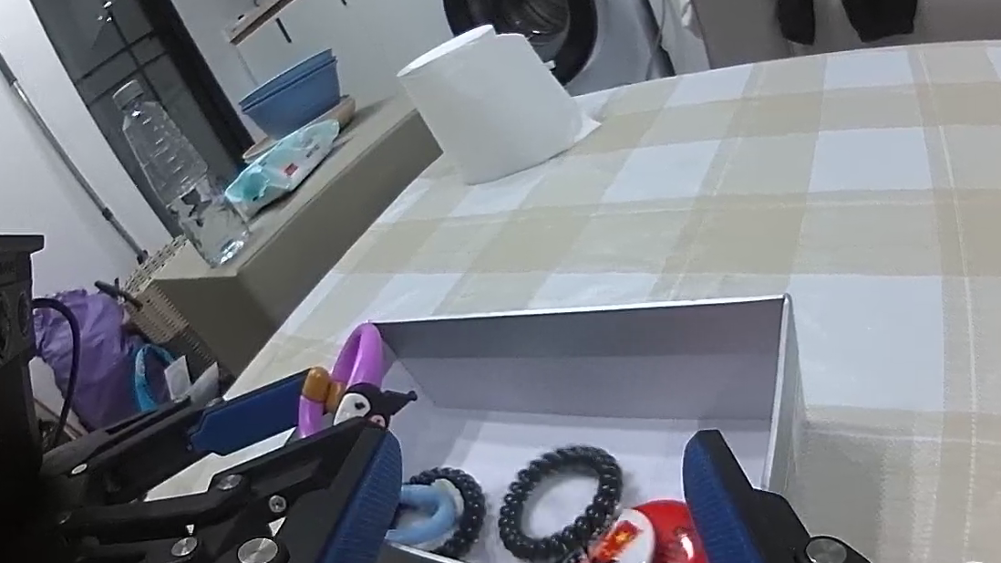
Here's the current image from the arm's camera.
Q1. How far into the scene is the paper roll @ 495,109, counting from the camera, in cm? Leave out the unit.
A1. 45.4

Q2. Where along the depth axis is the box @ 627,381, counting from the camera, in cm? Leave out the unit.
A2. 21.0

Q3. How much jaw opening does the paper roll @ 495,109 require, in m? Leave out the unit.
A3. 0.118

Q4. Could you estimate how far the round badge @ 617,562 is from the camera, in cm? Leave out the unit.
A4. 16.6

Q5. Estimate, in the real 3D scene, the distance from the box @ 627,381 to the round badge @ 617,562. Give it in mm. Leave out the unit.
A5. 69

